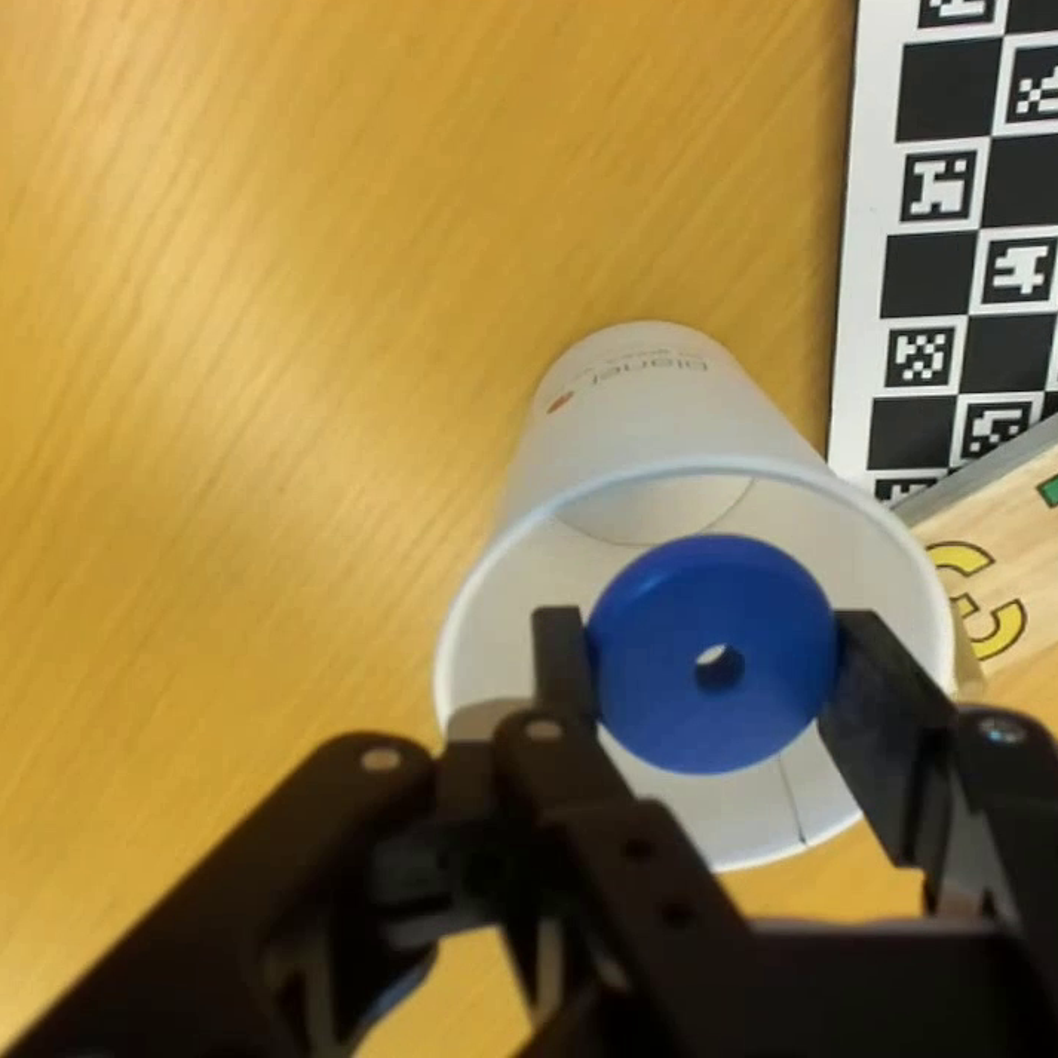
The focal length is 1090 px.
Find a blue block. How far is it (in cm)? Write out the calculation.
Location: (710, 597)
Opposite edges: (691, 537), (737, 768)
Apparent size = √((737 - 691)² + (768 - 537)²) = 236 px
True size ≈ 3.7 cm
Depth = focal length · true size / apparent size = 1090 · 3.7 / 236 = 17.1 cm
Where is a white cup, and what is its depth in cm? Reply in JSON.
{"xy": [632, 405], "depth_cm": 19.9}
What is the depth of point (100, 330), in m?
0.275
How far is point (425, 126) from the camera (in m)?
0.247
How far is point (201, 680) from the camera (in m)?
0.331
